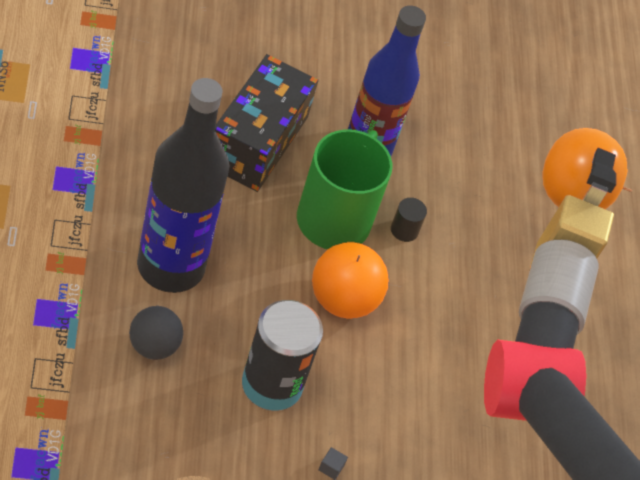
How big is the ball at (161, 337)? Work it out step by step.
Real size: about 5.6 cm
Opposite edges: (137, 313), (175, 351)
Size in the image = sqrt((175 - 137)^2 + (351 - 313)^2) = 54 px
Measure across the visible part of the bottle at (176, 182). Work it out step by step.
Real size: about 7.4 cm
Opposite edges: (151, 178), (223, 191)
Size in the image = sqrt((223 - 151)^2 + (191 - 178)^2) = 73 px
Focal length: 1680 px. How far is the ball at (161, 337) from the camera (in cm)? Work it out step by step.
Distance from the camera = focal length * real size / size in the image = 1680 * 5.6 / 54 = 174.2 cm
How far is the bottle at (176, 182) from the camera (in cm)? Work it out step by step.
Distance from the camera = focal length * real size / size in the image = 1680 * 7.4 / 73 = 170.3 cm
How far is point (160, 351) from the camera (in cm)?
174.1
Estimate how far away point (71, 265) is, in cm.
286.0
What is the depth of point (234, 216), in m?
1.901
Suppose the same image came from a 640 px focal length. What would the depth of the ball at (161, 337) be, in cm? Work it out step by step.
Distance from the camera = focal length * real size / size in the image = 640 * 5.6 / 54 = 66.4 cm
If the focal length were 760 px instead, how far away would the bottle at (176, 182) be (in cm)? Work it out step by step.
Distance from the camera = focal length * real size / size in the image = 760 * 7.4 / 73 = 77.0 cm
